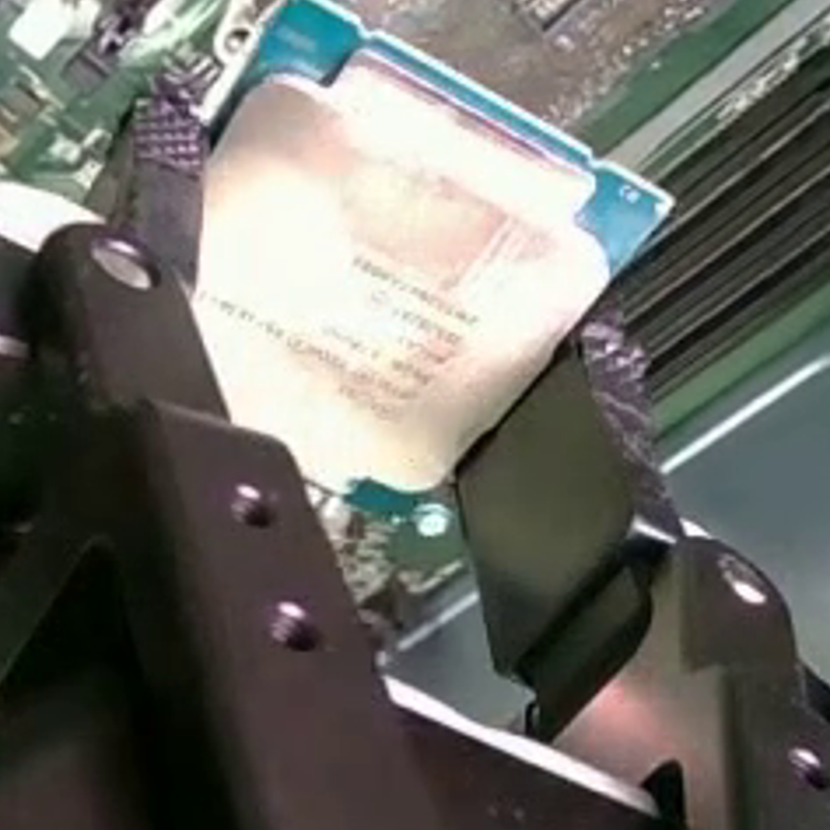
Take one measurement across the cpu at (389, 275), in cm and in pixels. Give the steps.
Actual size ≈ 4.2 cm
Opposite edges: (205, 165), (541, 367)
Apparent size = √((541 - 205)² + (367 - 165)²) = 392 px
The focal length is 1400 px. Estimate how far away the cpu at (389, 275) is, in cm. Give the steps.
Distance from the camera = focal length × actual size / apparent size = 1400 × 4.2 / 392 = 15.0 cm
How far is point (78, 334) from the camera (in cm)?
10.1
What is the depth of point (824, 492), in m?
0.245
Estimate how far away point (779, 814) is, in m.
0.086
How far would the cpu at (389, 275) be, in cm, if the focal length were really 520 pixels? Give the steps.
Distance from the camera = focal length × actual size / apparent size = 520 × 4.2 / 392 = 5.6 cm
